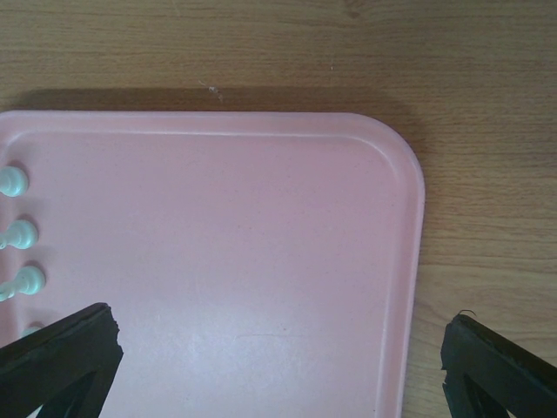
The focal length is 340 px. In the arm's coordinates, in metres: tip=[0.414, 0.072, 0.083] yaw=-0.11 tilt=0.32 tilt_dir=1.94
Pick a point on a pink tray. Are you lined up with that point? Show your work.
Pink tray: pixel (246, 243)
Spot straight below the gripper: (305, 255)
Offset right in the picture ≈ -0.029 m
Offset up in the picture ≈ 0.005 m
Picture right, in the arm's axes = (cos(yaw), sin(yaw)) = (cos(-0.11), sin(-0.11)) = (0.994, -0.110)
Picture up, in the arm's axes = (-sin(yaw), cos(yaw)) = (0.110, 0.994)
Move = offset right · picture right + offset up · picture up = -0.029 · (0.994, -0.110) + 0.005 · (0.110, 0.994) = (-0.028, 0.008) m
Target = tip + move = (0.414, 0.072) + (-0.028, 0.008) = (0.386, 0.080) m
Length of the move = √((-0.028)² + 0.008²) = 0.029 m
Lined up (within 0.02 m)? 0.029 ≥ 0.02, so no
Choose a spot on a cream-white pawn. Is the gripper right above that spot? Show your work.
Cream-white pawn: pixel (20, 235)
Spot straight below the gripper: (305, 255)
Offset right in the picture ≈ -0.149 m
Offset up in the picture ≈ 0.005 m
Picture right, in the arm's axes = (cos(yaw), sin(yaw)) = (cos(-0.11), sin(-0.11)) = (0.994, -0.110)
Picture up, in the arm's axes = (-sin(yaw), cos(yaw)) = (0.110, 0.994)
Move = offset right · picture right + offset up · picture up = -0.149 · (0.994, -0.110) + 0.005 · (0.110, 0.994) = (-0.148, 0.021) m
Target = tip + move = (0.414, 0.072) + (-0.148, 0.021) = (0.266, 0.093) m
Length of the move = √((-0.148)² + 0.021²) = 0.149 m
Lined up (within 0.02 m)? 0.149 ≥ 0.02, so no
